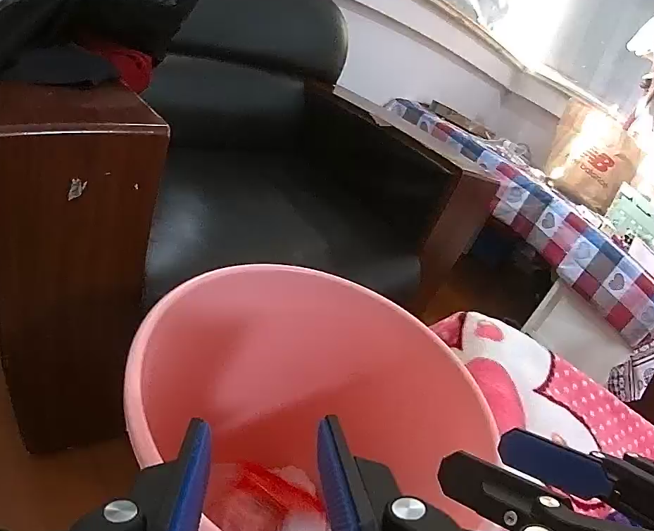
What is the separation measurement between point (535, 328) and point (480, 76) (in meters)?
1.231

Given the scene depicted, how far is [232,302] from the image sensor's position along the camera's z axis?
0.925 feet

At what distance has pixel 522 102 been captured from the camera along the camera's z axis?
2053 mm

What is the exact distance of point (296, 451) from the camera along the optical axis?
374mm

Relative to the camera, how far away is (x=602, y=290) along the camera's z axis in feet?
3.814

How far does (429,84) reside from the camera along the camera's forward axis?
1721mm

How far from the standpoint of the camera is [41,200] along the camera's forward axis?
342 millimetres

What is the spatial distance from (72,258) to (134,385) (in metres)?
0.295

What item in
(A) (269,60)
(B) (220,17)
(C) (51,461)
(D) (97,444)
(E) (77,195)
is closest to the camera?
(E) (77,195)

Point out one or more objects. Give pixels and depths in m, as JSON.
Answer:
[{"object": "pink plastic bin", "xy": [271, 295], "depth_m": 0.301}, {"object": "checked-cloth table", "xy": [574, 238], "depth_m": 1.225}]

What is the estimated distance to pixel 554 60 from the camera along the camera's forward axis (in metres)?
1.815

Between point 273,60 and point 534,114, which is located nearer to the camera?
point 273,60

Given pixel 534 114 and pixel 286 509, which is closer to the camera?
pixel 286 509

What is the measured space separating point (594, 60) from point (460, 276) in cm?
132.4

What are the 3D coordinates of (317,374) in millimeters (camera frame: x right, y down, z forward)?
(-7, 89, 347)

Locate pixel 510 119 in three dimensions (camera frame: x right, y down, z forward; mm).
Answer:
(1008, -812, 2133)

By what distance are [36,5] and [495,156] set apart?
1386mm

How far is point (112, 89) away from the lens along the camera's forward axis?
0.451 m
